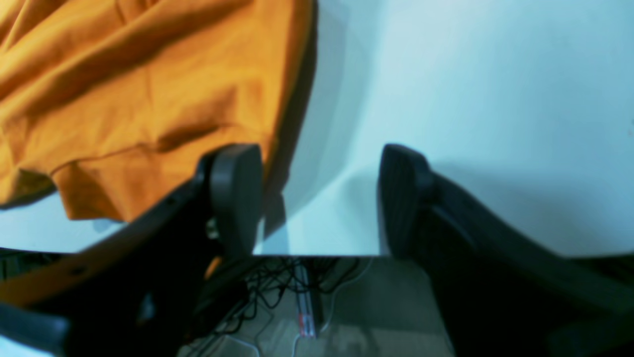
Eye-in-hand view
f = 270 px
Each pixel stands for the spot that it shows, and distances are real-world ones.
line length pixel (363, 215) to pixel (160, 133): 13.0 cm.
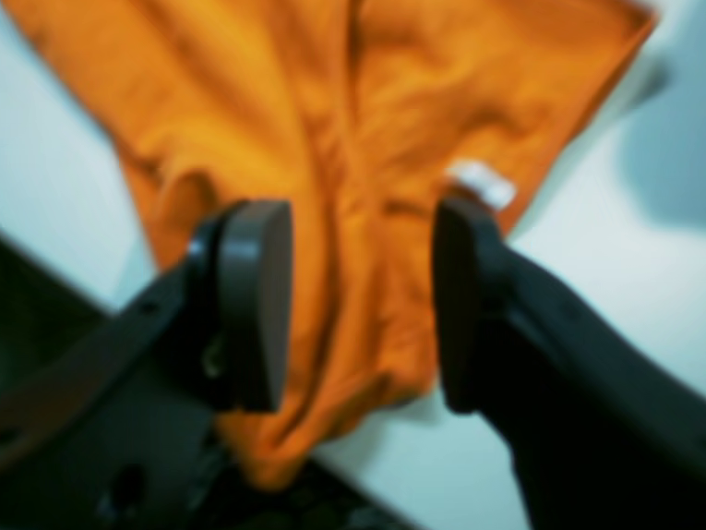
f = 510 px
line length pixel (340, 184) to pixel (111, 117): 12.3 cm.
